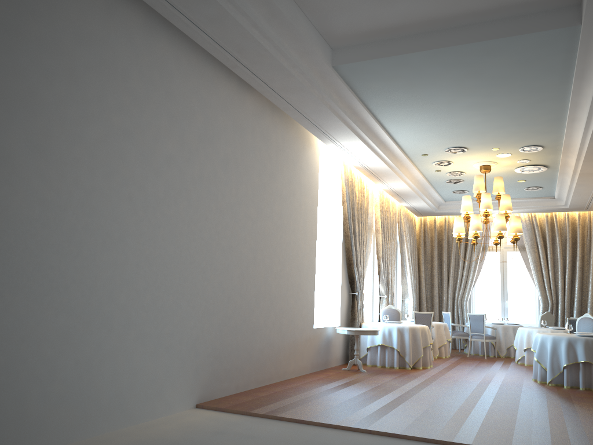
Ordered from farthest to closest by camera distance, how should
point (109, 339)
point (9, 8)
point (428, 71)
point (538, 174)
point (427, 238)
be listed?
point (427, 238) > point (538, 174) > point (428, 71) > point (109, 339) > point (9, 8)

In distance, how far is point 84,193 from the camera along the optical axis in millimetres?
4559

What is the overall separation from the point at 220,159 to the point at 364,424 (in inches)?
140

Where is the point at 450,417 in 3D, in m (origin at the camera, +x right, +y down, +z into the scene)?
(1.74, 2.20, 5.80)

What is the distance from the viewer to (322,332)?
9528mm

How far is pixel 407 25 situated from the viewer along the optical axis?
20.3ft

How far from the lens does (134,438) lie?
4583 mm

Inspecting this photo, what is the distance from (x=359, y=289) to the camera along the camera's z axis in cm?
1086

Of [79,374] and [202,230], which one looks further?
[202,230]

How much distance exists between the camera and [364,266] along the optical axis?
11.3 metres

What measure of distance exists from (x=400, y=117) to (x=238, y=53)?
352 centimetres

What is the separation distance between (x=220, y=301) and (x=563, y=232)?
12.1 m

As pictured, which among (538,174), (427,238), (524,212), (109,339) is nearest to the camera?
(109,339)

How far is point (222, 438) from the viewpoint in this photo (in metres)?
4.70

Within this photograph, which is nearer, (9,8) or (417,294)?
(9,8)

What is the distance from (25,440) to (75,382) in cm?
57

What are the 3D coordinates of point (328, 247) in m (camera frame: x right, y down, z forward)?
(0.67, 0.51, 10.73)

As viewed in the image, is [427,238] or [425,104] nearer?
[425,104]

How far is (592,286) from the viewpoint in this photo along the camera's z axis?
1408 cm

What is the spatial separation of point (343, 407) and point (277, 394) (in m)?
1.04

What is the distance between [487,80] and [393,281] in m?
7.19

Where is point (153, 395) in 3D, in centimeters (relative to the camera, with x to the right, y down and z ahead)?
(-147, 178, 530)

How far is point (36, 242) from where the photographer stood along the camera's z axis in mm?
4104
